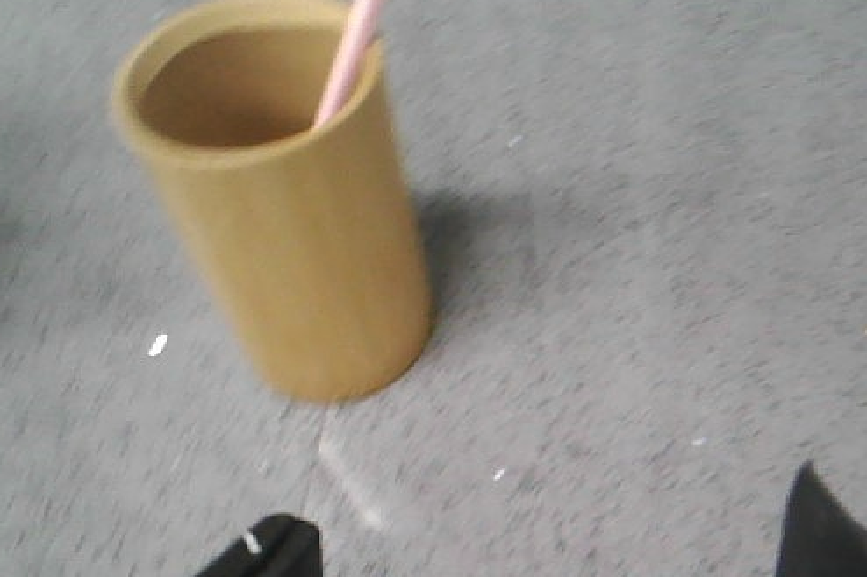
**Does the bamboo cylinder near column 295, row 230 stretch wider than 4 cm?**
Yes

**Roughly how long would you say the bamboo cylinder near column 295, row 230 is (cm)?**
It comes to about 14.9 cm.

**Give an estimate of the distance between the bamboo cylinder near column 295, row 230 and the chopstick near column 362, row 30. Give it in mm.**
I get 64 mm.

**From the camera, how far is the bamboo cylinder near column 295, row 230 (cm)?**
The bamboo cylinder near column 295, row 230 sits about 26.9 cm away.

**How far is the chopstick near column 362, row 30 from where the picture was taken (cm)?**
About 26.3 cm.

